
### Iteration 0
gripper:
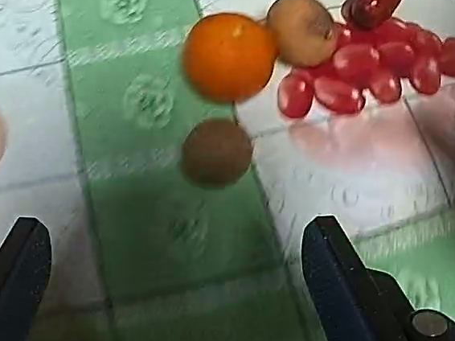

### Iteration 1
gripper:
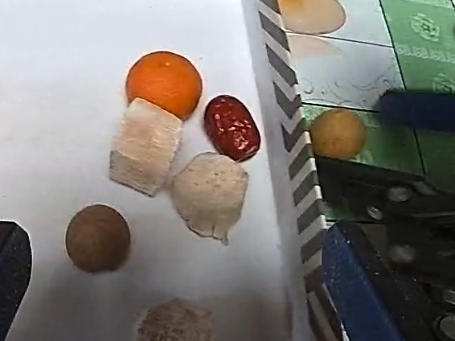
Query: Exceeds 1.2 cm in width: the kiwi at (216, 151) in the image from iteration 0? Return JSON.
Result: {"result": true}
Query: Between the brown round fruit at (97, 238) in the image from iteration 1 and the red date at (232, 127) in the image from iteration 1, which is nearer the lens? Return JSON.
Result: {"result": "brown round fruit"}
